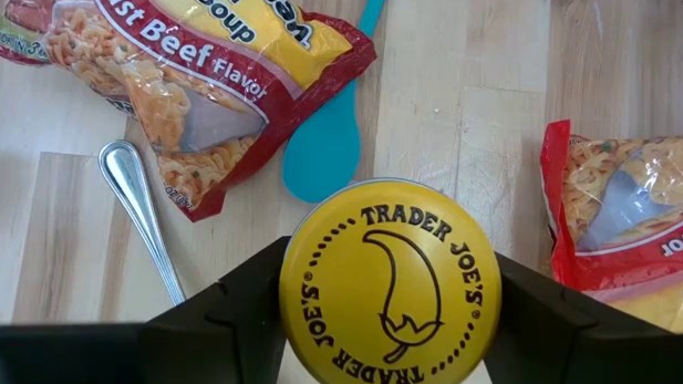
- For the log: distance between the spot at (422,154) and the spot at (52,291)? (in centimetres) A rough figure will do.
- Roughly 20 centimetres.
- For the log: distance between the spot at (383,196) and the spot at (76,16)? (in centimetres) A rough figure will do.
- Roughly 15 centimetres.
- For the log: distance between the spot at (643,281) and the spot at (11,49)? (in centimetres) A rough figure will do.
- Roughly 28 centimetres.
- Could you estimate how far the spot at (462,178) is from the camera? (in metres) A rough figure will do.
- Roughly 0.18 metres.
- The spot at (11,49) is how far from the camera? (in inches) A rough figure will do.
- Roughly 6 inches.
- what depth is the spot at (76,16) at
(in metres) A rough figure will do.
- Roughly 0.14 metres.
